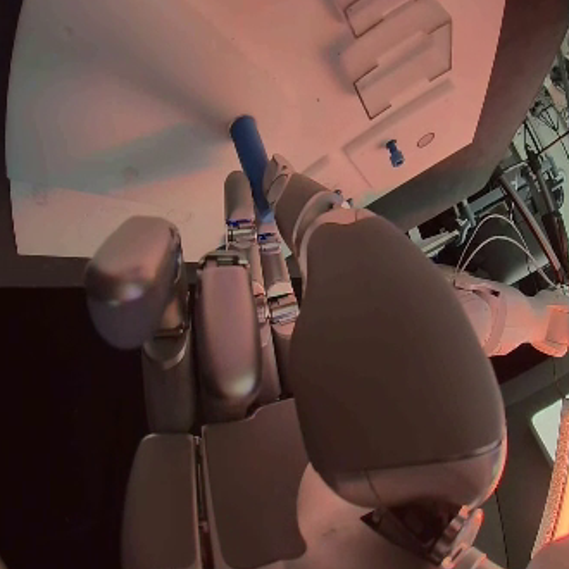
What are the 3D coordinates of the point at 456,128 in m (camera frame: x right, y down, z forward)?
(0.199, -0.147, 0.198)

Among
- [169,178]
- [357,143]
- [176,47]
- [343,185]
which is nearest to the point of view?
[176,47]

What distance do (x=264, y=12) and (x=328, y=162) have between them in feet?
0.451

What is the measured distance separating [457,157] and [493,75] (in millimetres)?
166

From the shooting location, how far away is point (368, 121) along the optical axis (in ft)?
0.543

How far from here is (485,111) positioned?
17.8 cm

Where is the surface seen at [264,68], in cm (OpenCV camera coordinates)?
(-1.4, -9.4, 10.5)

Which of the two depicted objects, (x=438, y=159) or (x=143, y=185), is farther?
(x=438, y=159)

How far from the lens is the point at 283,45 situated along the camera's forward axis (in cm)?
9.6

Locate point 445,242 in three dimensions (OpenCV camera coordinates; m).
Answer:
(1.123, -0.223, 1.358)

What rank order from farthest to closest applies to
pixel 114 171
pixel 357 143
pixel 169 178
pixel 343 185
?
pixel 343 185 → pixel 357 143 → pixel 169 178 → pixel 114 171

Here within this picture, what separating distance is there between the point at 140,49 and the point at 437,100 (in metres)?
0.217

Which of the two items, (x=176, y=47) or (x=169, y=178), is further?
(x=169, y=178)

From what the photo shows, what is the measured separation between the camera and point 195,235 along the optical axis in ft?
0.798

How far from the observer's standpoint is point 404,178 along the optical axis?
279 mm

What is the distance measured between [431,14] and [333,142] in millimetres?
115

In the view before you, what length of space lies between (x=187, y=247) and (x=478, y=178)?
61.6cm

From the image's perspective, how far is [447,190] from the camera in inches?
16.17

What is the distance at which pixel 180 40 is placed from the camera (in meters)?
0.078

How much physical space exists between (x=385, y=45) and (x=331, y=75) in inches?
1.52

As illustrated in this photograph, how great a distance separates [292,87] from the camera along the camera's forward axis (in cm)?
12.2

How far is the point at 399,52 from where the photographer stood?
9.3 cm
